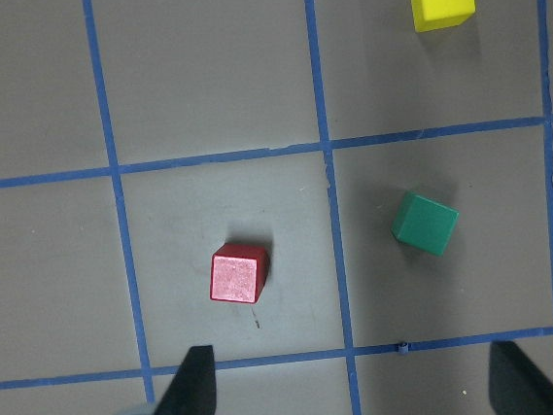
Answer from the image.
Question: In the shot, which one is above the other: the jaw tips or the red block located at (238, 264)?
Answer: the red block located at (238, 264)

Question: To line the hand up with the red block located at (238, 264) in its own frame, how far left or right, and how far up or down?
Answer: left: 9.1 centimeters / down: 5.1 centimeters

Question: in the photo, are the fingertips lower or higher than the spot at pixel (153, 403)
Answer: higher

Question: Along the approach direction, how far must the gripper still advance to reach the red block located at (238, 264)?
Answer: 29.5 centimeters

